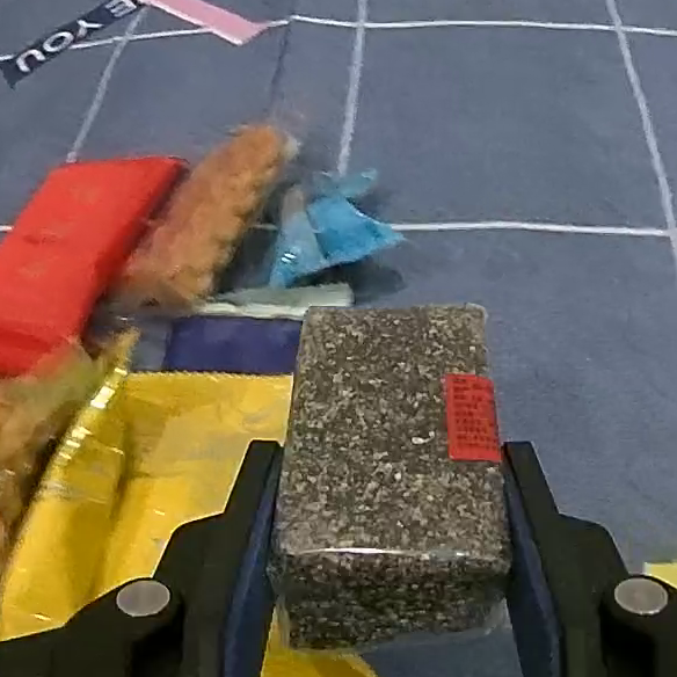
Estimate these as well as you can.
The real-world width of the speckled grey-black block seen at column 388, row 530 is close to 3.3 centimetres.
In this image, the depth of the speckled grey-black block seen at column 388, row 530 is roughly 9.5 centimetres.
